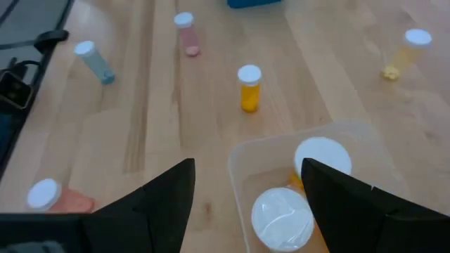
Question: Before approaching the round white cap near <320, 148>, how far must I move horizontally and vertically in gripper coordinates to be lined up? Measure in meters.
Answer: Right: 0.068 m, then down: 0.027 m.

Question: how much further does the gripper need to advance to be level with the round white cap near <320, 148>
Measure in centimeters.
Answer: Approx. 7.6 cm.

